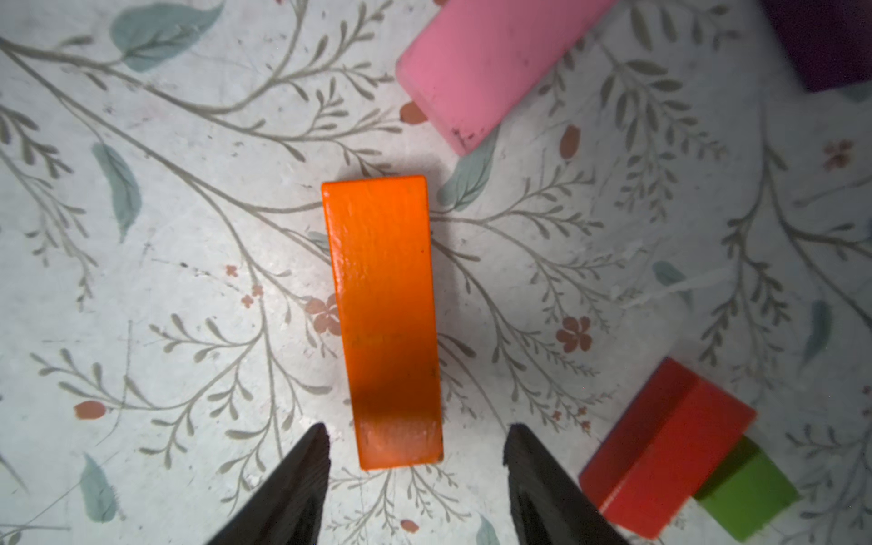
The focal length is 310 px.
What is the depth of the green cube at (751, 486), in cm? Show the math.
Real size ≈ 2.9 cm
Opposite edges: (717, 521), (774, 464)
Size in pixels = √((774 − 717)² + (521 − 464)²) = 81 px
Distance = focal length × real size ÷ size in pixels = 310 × 2.9 ÷ 81 = 11.1 cm
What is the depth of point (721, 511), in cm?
11.5
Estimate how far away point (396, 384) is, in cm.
9.6
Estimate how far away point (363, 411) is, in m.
0.097
